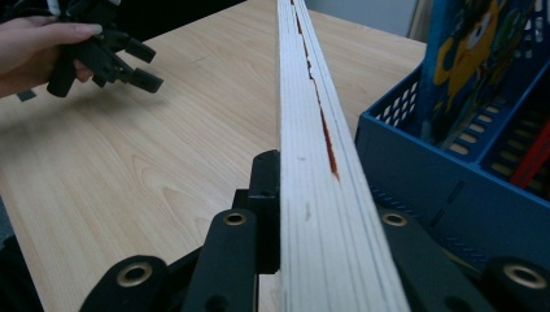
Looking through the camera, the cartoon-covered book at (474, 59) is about 24 cm away.
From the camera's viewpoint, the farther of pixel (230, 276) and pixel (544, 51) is pixel (544, 51).
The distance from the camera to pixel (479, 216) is 19 cm.
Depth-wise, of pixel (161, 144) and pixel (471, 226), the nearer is pixel (471, 226).
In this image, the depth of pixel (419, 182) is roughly 22 cm.
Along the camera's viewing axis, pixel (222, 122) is 36 cm out.
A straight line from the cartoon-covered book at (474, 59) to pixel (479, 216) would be 14 cm long.
